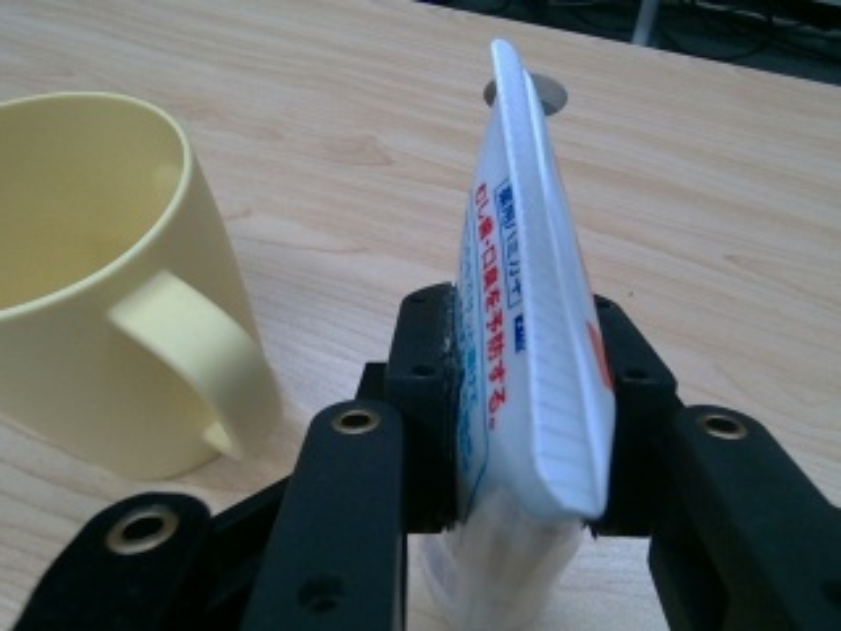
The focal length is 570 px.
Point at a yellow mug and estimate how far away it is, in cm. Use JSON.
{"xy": [77, 319], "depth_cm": 12.3}
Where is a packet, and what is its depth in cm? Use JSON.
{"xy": [534, 414], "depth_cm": 6.3}
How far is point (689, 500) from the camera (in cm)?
6.5
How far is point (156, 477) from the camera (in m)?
0.195
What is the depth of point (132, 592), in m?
0.050
